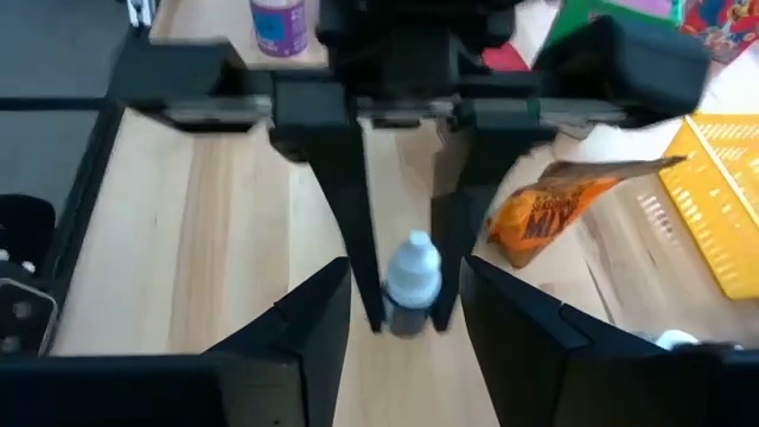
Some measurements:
Q1. For someone standing across from the camera and looking straight back at it, is the small white-capped bottle at <412, 279> to the left or right of the seasoning packet at <547, 203>?
A1. Right

Q2. Cropping in from just one edge, from which edge, top or bottom, would the small white-capped bottle at <412, 279> survive longer than the seasoning packet at <547, 203>?
A2. Top

Q3. If the image were flipped left-to-right, on which side of the seasoning packet at <547, 203> would the small white-capped bottle at <412, 279> be, right or left?
A3. Right

Q4. Rotating the picture 90 degrees counterclockwise, which would sit farther right, the seasoning packet at <547, 203> or the small white-capped bottle at <412, 279>?
A4. The small white-capped bottle

Q5. Suppose the seasoning packet at <547, 203> and the small white-capped bottle at <412, 279> were shifted, keeping their distances from the camera, so it looked straight through both. Which would be at the back, the seasoning packet at <547, 203> or the small white-capped bottle at <412, 279>?
A5. The seasoning packet

